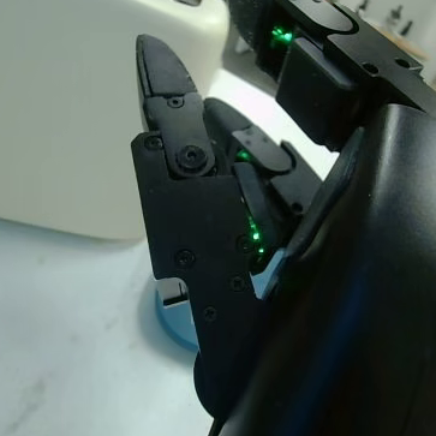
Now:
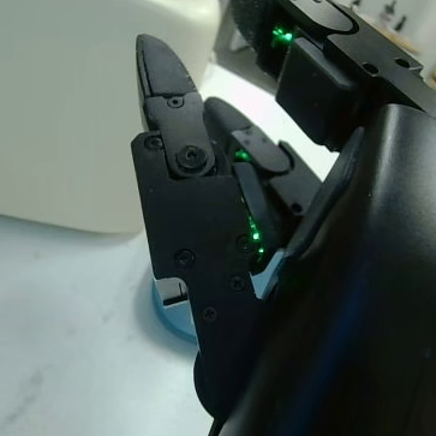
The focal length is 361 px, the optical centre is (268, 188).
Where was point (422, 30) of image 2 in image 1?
[428, 35]
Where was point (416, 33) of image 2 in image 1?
[422, 38]
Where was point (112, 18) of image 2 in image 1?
[121, 27]
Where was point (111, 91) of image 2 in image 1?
[118, 99]
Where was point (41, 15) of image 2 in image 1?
[50, 22]
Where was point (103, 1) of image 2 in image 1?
[113, 10]
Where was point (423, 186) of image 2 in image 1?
on the gripper
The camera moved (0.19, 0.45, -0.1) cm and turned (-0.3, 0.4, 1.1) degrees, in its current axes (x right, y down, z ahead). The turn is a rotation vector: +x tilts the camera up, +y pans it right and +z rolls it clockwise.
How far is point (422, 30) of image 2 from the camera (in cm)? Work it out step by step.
Match in image 1: (428, 35)
Lens distortion: small
Without the rotation = (428, 35) rotated by (0.3, -0.4, -1.1) degrees = (422, 30)
Shift in x = 422 - 422 = 0 px, too small to triangulate
Estimated depth ≈ 343.1 cm
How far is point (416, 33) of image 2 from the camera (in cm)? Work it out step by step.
Match in image 1: (422, 38)
Lens distortion: small
Without the rotation = (422, 38) rotated by (0.3, -0.4, -1.1) degrees = (416, 33)
Shift in x = 416 - 416 = 0 px, too small to triangulate
Estimated depth ≈ 357.8 cm
